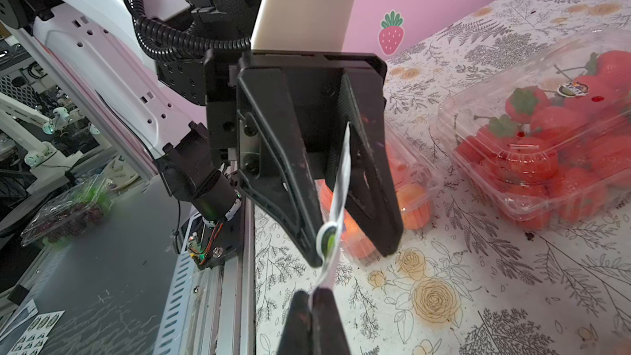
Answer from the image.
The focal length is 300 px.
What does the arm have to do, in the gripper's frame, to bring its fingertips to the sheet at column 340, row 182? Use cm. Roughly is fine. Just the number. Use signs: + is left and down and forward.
-1, -1, +5
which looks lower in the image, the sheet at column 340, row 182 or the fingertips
the fingertips
